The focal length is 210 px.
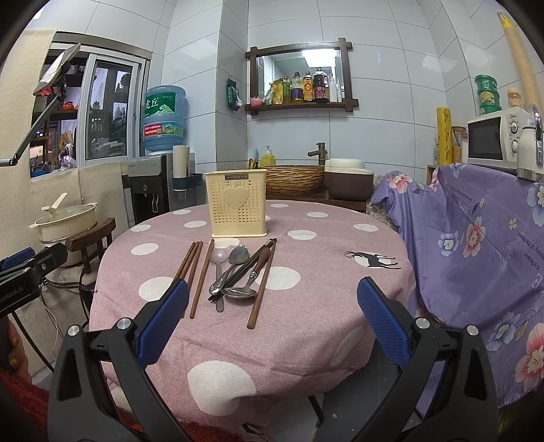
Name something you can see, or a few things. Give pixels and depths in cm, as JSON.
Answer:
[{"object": "pink polka-dot tablecloth", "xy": [292, 306], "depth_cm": 24.8}, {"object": "cream perforated plastic holder", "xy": [237, 207], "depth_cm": 47.2}]

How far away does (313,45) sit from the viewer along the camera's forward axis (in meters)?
1.05

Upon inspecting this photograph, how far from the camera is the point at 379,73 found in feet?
3.32

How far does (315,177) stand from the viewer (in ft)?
3.34

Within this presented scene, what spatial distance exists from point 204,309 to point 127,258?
10.09 inches

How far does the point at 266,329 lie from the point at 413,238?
2.571 ft

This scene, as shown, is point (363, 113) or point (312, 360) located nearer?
point (312, 360)

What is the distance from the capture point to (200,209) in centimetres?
78.0

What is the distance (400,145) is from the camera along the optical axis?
1122 millimetres

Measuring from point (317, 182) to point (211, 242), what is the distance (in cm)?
74.0

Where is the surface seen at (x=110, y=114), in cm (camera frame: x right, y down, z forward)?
(-101.3, -65.8, 88.6)

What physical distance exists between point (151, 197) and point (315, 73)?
125.9 centimetres

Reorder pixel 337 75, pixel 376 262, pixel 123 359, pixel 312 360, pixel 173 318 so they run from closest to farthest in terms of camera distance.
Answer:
pixel 123 359, pixel 173 318, pixel 312 360, pixel 376 262, pixel 337 75

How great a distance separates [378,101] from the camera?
108.3cm

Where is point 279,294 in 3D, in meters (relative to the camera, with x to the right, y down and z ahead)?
(0.009, 0.103, 0.275)

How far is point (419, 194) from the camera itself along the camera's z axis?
75.3cm

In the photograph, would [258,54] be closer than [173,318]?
No

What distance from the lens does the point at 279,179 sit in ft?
3.31
